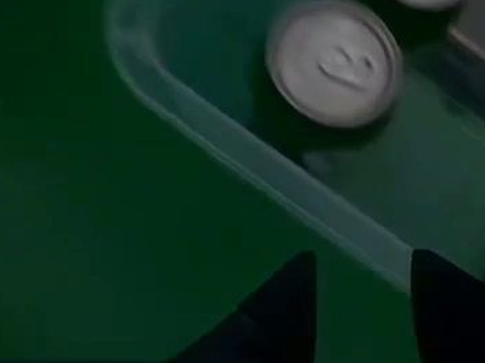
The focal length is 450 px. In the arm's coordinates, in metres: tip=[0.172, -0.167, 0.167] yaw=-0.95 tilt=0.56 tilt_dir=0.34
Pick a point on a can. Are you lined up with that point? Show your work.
Can: at (333, 53)
Going straight down, the gripper lands at: (276, 269)
Error right in the picture ≈ 0.009 m
Error up in the picture ≈ 0.085 m
Picture right, in the arm's axes = (cos(yaw), sin(yaw)) = (cos(-0.95), sin(-0.95)) = (0.582, -0.813)
Picture up, in the arm's axes = (-sin(yaw), cos(yaw)) = (0.813, 0.582)
Move = error right × picture right + error up × picture up = 0.009 × (0.582, -0.813) + 0.085 × (0.813, 0.582) = (0.074, 0.042) m
New position = tip + move = (0.172, -0.167) + (0.074, 0.042) = (0.246, -0.125) m
Distance to move = √(0.074² + 0.042²) = 0.085 m
Lined up (within 0.02 m)? 0.085 ≥ 0.02, so no
